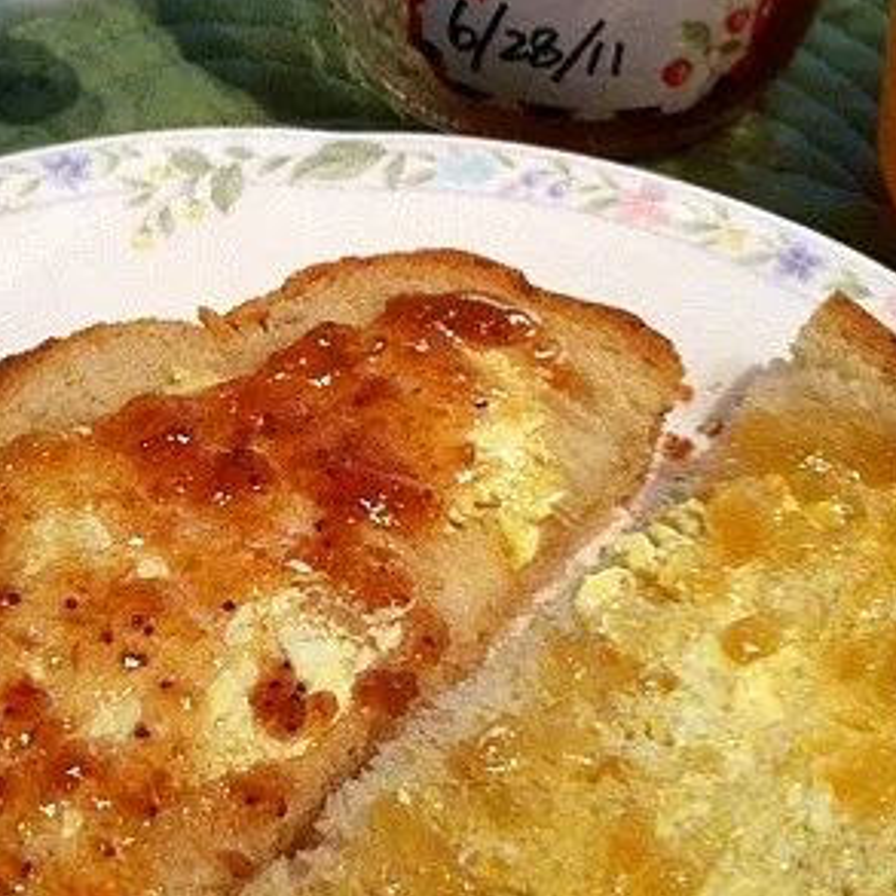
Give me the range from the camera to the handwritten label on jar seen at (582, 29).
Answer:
Around 42.2 cm
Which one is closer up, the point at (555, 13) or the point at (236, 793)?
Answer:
The point at (236, 793)
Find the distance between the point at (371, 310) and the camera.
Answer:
Around 39.4 cm
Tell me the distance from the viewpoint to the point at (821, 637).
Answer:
Around 35.5 cm
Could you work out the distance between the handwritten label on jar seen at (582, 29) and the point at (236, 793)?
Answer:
Around 13.3 cm
